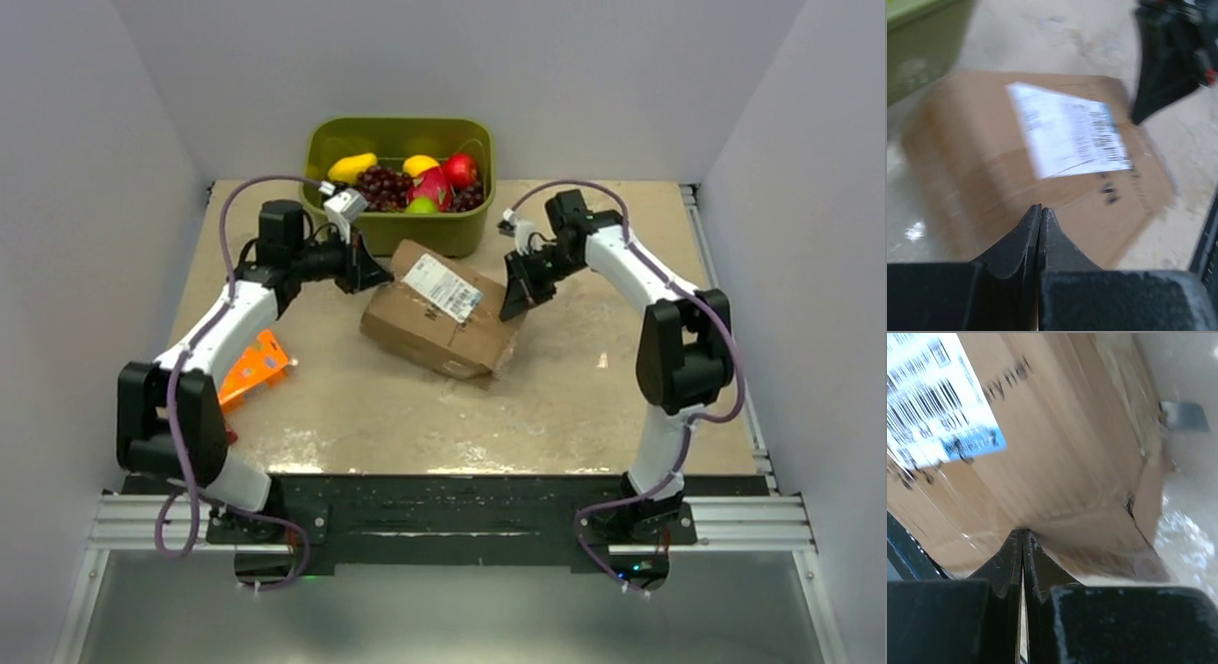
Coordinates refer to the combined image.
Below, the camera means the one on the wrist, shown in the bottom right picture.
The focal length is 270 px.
1. Is the box at <1061, 436> left or right of the robot hand?
Right
